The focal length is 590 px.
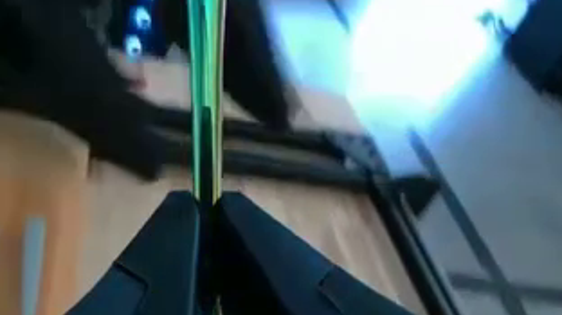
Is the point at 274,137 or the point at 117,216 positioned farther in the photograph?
the point at 274,137

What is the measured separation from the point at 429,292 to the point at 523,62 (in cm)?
343.7

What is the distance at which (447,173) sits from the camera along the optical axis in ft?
8.167

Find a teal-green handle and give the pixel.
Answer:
(202, 2)

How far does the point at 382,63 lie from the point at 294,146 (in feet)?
8.352

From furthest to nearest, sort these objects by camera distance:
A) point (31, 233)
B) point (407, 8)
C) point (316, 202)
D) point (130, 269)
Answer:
point (407, 8) → point (316, 202) → point (31, 233) → point (130, 269)

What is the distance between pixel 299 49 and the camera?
114.17 inches

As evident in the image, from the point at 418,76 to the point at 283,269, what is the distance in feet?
10.364

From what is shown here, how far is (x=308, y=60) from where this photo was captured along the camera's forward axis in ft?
9.343

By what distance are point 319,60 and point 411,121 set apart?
514 mm

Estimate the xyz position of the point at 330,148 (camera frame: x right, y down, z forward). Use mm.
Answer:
(50, -10, 653)

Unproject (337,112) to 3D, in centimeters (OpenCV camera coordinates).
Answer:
(6.5, -5.5, 73.4)

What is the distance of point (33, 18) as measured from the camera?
117mm

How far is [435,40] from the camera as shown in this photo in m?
3.601

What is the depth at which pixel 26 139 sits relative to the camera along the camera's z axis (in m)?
0.485

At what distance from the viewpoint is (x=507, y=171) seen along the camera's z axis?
8.769 ft

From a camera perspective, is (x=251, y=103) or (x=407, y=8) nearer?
(x=251, y=103)

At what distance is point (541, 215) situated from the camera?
2.490 metres
